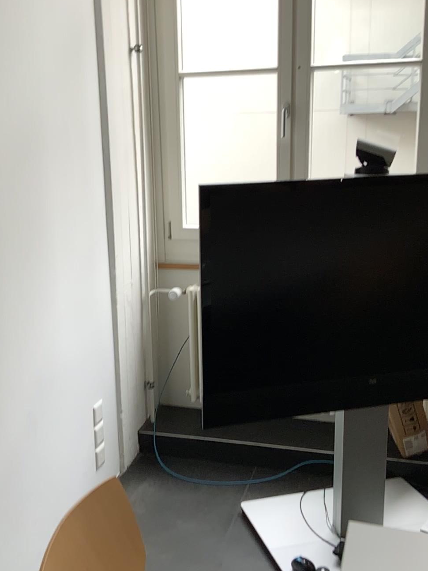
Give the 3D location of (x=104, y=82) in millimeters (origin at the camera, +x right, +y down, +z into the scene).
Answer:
(-454, -840, 2913)

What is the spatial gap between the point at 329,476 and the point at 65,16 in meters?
2.18

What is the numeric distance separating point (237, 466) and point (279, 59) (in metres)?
1.87

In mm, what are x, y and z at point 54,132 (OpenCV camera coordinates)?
(-573, -551, 2525)

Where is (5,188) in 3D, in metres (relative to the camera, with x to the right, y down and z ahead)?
(-0.66, -0.31, 2.22)

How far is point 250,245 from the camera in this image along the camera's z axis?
7.61 ft

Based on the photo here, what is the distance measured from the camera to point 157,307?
142 inches

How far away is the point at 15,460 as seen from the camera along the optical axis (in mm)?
2374

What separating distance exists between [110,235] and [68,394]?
728 millimetres

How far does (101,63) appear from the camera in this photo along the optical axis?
9.44 feet

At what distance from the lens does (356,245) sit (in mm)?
2456

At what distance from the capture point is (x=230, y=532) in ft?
9.09

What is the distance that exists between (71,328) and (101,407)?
43cm

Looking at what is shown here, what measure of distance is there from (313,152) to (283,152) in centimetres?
15

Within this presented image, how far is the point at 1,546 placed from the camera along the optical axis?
7.56 ft

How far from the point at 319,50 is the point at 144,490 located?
2.10 metres

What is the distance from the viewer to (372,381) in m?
2.60

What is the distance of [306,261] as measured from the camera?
94.9 inches
